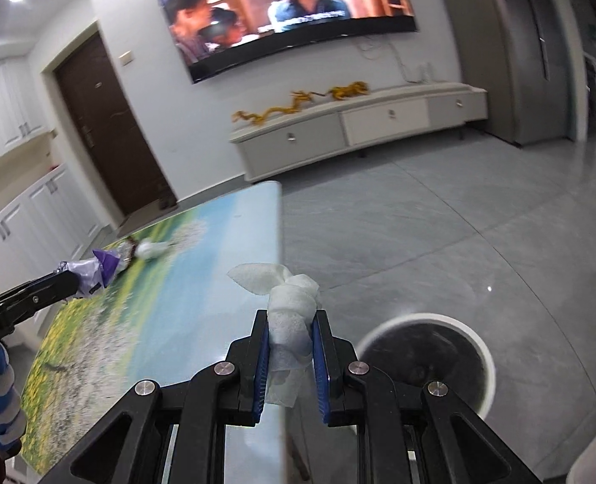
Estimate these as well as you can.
1. hey which is further back, the surface at (83,278) or the surface at (251,40)
The surface at (251,40).
2. So how far away from us is the surface at (351,226) in this picture? A rough figure will do. Write numbers in words.
One hundred ten centimetres.
3. What's the depth to the surface at (175,116)? A rough figure will do. Write numbers in words.
One hundred forty-five centimetres.
